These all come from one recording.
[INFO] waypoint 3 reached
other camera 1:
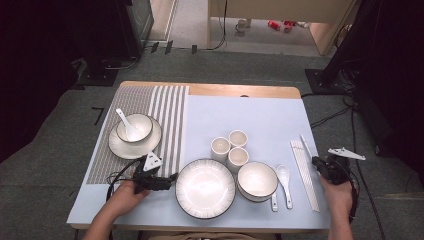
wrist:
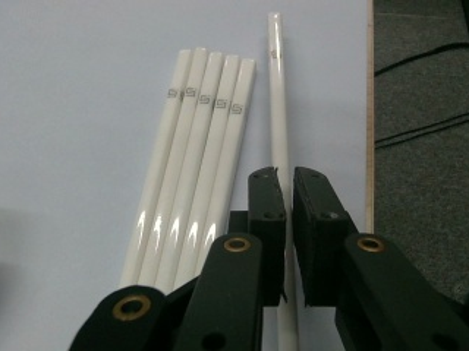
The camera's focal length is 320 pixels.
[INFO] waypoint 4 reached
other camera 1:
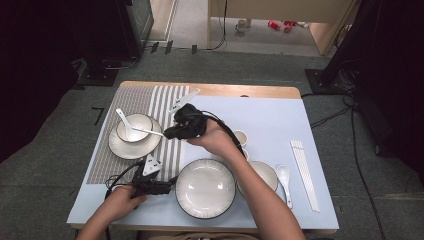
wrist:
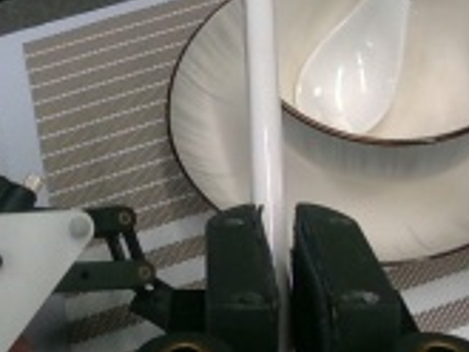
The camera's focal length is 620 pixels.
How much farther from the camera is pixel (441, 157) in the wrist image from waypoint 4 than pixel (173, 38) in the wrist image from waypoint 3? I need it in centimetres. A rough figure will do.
5 cm.
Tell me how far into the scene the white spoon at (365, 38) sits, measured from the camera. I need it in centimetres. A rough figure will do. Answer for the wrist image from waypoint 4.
Approximately 28 cm.
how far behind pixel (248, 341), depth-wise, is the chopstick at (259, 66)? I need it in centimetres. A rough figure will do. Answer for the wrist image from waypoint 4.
Approximately 5 cm.
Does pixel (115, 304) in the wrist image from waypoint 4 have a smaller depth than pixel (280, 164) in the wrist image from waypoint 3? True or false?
False.
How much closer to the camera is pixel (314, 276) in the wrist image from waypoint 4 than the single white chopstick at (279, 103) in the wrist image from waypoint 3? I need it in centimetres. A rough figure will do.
6 cm.
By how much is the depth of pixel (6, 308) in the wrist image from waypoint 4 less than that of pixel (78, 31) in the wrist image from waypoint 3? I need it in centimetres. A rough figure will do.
4 cm.
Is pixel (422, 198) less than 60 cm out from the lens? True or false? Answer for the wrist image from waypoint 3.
False.
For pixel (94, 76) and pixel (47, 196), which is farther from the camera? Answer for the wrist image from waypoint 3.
Pixel (94, 76).
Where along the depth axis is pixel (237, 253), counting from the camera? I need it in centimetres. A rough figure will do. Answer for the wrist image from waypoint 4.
Approximately 9 cm.
